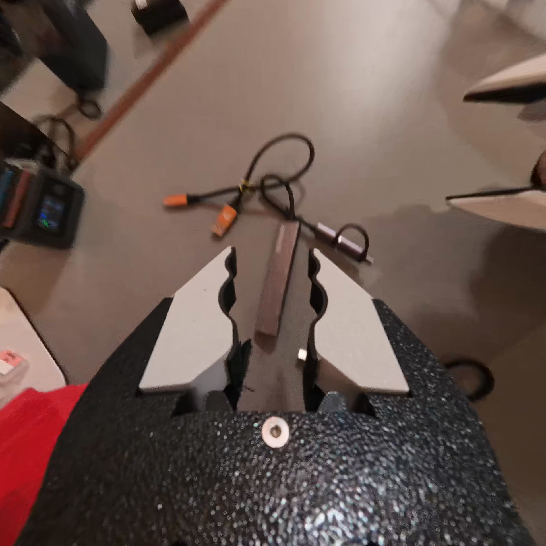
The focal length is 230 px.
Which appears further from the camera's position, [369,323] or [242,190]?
[242,190]

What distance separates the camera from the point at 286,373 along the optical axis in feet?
0.668

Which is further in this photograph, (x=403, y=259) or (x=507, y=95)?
(x=403, y=259)

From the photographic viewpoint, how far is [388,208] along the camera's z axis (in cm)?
21.7

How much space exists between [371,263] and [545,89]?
0.134 metres

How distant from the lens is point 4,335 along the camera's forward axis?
0.241 m

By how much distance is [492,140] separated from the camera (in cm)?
21.4

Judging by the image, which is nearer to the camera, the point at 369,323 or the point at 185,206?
the point at 369,323

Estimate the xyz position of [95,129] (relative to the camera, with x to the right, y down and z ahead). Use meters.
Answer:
(-0.215, -0.173, 0.278)

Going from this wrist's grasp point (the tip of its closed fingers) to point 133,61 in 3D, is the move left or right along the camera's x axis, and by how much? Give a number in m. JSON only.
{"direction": "left", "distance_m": 0.176}

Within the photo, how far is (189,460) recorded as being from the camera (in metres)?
0.045

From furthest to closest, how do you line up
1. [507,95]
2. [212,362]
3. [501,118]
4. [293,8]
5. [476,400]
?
[293,8], [501,118], [476,400], [507,95], [212,362]

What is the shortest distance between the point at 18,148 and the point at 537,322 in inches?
22.83

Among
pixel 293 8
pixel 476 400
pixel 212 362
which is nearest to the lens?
pixel 212 362

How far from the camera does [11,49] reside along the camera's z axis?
52.22 inches

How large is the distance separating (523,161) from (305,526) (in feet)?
1.028

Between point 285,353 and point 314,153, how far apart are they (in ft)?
0.612

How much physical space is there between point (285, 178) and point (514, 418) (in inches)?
10.98

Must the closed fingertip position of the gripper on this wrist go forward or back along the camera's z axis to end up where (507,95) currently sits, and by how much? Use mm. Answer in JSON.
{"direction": "back", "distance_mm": 56}

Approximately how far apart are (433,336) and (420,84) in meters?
0.249

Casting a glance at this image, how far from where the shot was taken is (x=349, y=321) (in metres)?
0.083

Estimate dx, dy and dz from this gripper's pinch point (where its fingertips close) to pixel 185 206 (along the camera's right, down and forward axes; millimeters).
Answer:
(-94, -56, 92)

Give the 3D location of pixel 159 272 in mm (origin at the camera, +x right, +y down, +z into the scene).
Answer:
(-117, 0, 236)

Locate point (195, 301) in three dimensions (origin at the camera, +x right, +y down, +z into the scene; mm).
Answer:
(-31, 11, 91)

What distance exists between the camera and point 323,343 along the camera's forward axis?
0.245ft

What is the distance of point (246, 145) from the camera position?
248 millimetres

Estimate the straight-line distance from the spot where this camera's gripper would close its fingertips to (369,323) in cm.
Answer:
8.5
